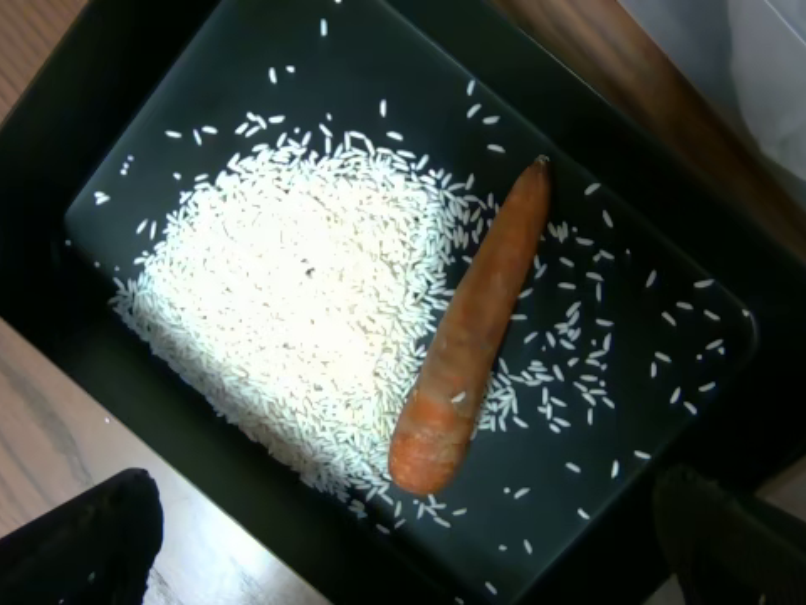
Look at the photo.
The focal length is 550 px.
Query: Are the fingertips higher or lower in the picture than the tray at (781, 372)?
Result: The fingertips are lower in the picture.
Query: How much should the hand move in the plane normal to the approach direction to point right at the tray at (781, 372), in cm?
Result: Go 13.8 centimeters right and 3.7 centimeters down.
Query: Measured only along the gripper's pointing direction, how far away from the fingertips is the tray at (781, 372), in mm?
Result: About 95 millimeters along the axis.
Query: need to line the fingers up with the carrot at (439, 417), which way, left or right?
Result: Should be right.
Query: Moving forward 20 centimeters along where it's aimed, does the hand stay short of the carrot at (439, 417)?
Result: no
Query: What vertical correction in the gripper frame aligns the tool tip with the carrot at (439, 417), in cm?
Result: Shift 5.0 centimeters down.
